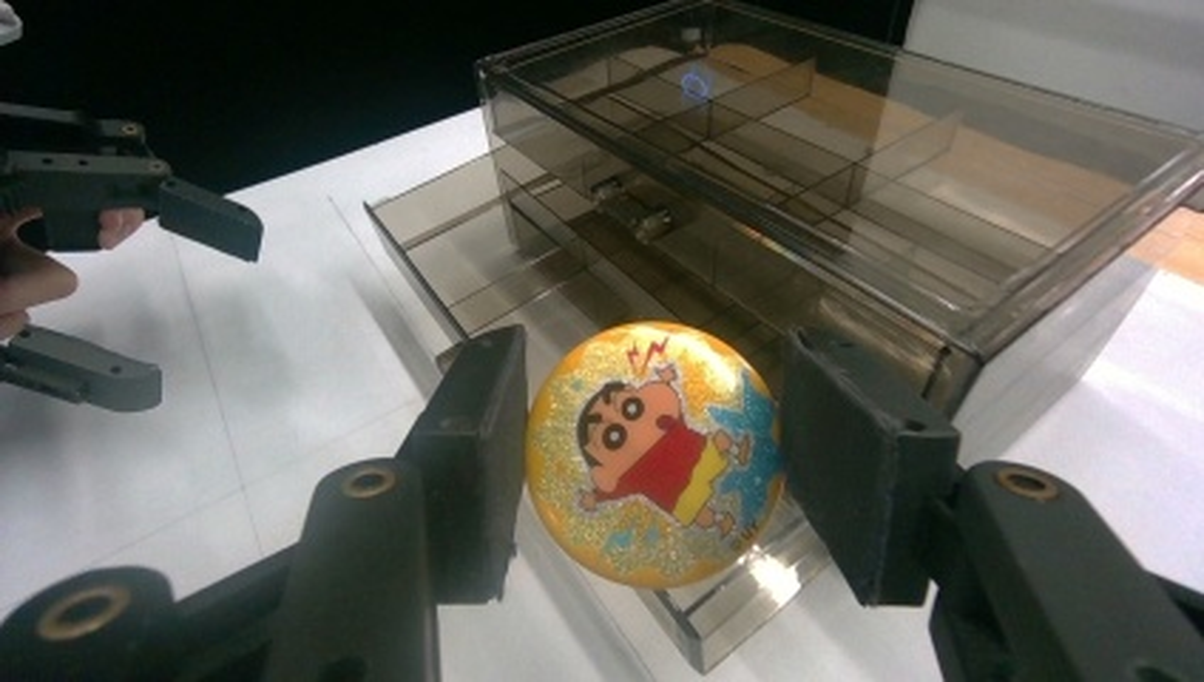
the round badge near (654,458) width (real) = 4 centimeters
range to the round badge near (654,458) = 9 centimeters
